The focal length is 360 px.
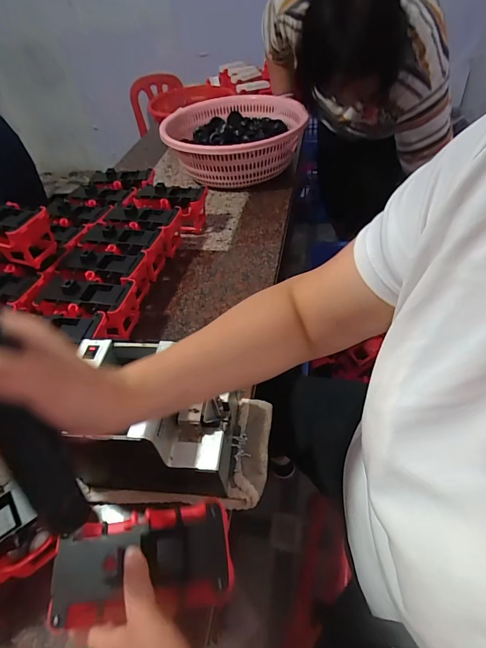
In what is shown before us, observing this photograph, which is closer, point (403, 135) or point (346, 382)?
point (346, 382)

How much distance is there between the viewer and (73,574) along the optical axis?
12.13 inches

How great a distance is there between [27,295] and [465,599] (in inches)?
26.34

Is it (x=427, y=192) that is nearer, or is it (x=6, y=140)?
(x=427, y=192)

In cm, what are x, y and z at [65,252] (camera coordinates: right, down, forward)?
(-33.5, -13.4, 68.4)

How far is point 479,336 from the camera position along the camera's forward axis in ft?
0.654

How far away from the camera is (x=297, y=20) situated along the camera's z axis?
2.655 ft

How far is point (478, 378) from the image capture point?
19.7 cm

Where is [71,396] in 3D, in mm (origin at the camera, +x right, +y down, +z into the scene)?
(-106, 45, 221)

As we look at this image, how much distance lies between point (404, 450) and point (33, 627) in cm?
41.1

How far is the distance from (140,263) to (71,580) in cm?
46.7

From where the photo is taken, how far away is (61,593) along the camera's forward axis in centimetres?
30.1

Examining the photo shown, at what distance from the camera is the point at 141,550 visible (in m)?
0.311

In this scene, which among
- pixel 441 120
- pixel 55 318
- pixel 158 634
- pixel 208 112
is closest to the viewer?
pixel 158 634

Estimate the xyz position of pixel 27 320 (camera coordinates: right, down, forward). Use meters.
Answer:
(-0.139, -0.002, 0.232)

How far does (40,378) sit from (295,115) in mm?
1062

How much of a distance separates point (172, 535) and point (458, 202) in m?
0.346

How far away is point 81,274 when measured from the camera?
25.26 inches

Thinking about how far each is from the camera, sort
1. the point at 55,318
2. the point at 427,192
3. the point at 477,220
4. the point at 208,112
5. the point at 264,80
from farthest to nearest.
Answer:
the point at 264,80 > the point at 208,112 > the point at 55,318 > the point at 427,192 > the point at 477,220

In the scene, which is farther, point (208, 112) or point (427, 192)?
point (208, 112)

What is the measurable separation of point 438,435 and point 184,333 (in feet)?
1.560

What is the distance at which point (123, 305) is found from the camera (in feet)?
1.847

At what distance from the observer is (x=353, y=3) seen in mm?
633
